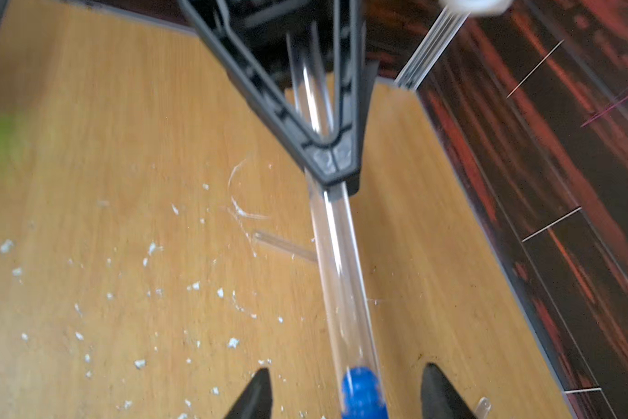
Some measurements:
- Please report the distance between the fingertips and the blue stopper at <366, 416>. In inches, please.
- Distance is 0.6 inches.
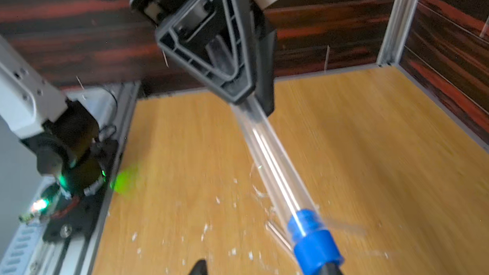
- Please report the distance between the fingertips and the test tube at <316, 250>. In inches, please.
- Distance is 0.9 inches.
